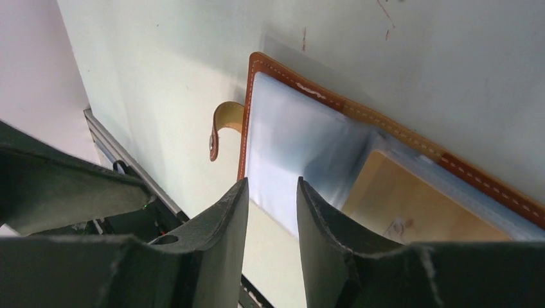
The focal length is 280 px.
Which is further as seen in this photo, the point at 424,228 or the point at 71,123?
the point at 71,123

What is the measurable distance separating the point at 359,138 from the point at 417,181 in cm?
2.8

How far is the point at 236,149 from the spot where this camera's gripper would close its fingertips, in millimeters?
66

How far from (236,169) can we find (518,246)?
19.3 cm

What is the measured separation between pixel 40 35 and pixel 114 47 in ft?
0.86

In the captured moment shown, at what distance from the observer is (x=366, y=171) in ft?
0.38

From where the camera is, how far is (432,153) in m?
0.10

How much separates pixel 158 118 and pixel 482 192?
0.28m

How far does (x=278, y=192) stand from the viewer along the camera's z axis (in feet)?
0.56

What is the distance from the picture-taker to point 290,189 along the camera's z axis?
16.1cm

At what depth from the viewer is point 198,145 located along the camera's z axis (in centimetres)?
24.9

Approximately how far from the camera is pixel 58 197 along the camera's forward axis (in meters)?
0.13

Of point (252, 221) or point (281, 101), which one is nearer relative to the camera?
point (281, 101)

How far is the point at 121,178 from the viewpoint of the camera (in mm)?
129

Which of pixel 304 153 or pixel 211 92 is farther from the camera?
pixel 211 92

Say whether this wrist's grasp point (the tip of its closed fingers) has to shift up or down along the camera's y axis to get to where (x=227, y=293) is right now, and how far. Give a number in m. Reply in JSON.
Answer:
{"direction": "down", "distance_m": 0.025}

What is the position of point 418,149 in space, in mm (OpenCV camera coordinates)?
(56, -2, 107)

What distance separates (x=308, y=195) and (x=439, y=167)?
0.164 feet

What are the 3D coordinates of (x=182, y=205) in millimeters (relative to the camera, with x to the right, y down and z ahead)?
(-113, 63, 341)

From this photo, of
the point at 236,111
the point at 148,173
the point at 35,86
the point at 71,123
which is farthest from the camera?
the point at 71,123

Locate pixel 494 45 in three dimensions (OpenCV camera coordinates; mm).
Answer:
(66, -33, 82)

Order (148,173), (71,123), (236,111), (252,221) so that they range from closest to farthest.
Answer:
(236,111) < (252,221) < (148,173) < (71,123)

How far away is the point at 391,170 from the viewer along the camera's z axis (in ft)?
0.36

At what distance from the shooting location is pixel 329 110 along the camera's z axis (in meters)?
0.12

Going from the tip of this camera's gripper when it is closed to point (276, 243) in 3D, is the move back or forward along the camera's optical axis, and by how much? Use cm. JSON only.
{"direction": "forward", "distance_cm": 6.5}

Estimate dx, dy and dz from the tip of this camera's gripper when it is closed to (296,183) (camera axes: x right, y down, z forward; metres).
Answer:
(0.014, -0.001, 0.005)

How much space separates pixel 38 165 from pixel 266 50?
0.388ft
